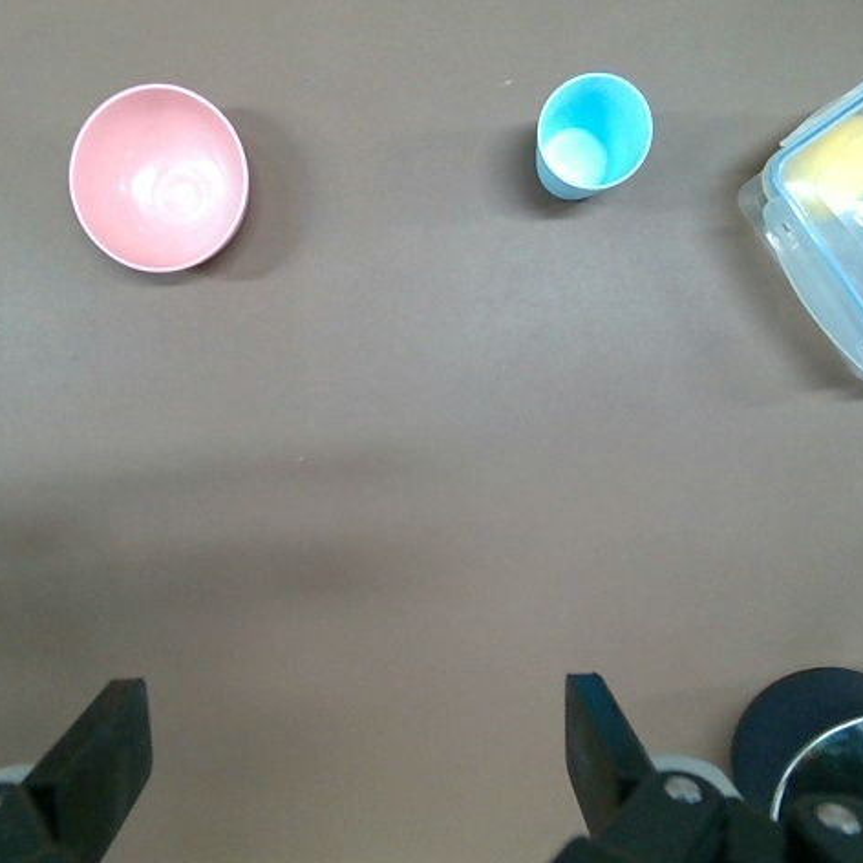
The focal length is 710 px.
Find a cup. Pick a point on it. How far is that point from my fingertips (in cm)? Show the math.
Where the fingertips would meet: at (360, 684), depth ≈ 16.4 cm
Cup: at (595, 127), depth ≈ 54.4 cm
Ahead = object depth − fingertip depth = 54.4 − 16.4 = 38.0 cm
Right of the fingertips ≈ 15.6 cm
Down from the fingertips ≈ -29.2 cm
Distance = √(ahead² + right² + down²) = √(38.0² + 15.6² + (-29.2)²) = 50.4 cm
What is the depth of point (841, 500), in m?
0.571
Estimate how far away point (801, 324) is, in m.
0.559
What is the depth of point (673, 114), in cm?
54.9
